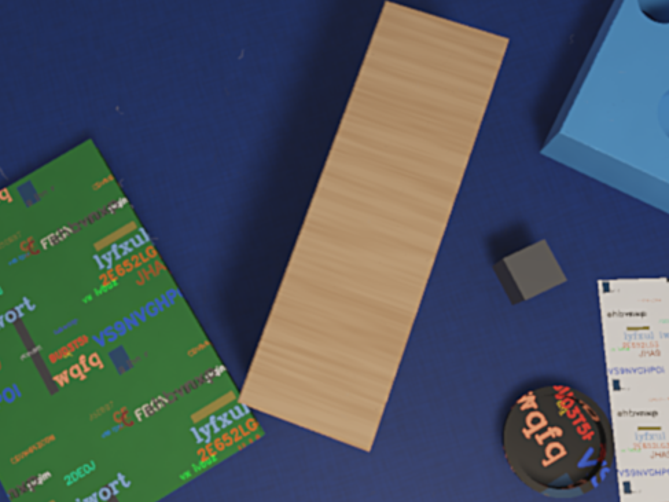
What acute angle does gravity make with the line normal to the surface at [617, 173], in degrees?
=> 90
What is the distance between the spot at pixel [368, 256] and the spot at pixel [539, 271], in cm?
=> 12
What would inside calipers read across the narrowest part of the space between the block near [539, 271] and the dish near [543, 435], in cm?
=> 5
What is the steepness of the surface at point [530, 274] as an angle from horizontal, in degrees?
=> 0
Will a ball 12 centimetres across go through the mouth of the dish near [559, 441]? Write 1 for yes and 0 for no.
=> 0
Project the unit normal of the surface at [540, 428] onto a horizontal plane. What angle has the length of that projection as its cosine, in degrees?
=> 90
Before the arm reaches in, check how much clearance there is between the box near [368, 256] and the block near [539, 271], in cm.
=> 4
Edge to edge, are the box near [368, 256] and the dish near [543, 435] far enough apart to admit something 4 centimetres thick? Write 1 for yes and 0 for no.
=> 1
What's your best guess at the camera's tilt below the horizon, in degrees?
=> 79
